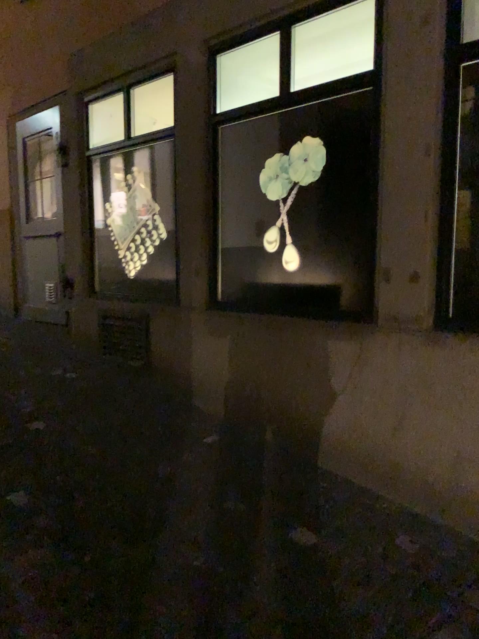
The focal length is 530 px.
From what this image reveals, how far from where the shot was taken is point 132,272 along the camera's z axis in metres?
4.06

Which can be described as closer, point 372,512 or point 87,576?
point 87,576

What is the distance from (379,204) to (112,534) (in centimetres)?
187

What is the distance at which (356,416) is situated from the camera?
8.65 feet

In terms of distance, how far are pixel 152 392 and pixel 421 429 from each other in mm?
1950

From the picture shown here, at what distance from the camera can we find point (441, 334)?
2.33 meters

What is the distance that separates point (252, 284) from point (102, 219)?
5.89 feet

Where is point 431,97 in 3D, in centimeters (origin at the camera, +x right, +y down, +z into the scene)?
(84, -94, 231)

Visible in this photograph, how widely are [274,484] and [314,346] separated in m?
0.72

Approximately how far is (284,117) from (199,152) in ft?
1.97

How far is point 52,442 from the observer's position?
2.88 m

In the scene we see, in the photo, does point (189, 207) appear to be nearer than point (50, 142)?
Yes

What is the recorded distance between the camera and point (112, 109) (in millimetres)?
4051

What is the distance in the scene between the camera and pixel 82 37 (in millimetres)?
4180

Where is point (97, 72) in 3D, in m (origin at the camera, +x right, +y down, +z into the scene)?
(-1.10, -1.87, 4.11)

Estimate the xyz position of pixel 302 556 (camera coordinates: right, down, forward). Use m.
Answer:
(0.25, 0.96, 2.08)

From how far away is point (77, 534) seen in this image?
83.7 inches

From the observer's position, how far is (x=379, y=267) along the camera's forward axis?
8.28 feet

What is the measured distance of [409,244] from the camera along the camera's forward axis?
2.43 m

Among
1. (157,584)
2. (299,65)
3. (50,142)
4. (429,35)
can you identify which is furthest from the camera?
(50,142)

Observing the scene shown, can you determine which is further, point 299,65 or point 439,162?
point 299,65

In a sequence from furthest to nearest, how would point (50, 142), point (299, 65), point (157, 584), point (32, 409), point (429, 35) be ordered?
point (50, 142)
point (32, 409)
point (299, 65)
point (429, 35)
point (157, 584)

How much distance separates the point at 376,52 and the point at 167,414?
92.1 inches
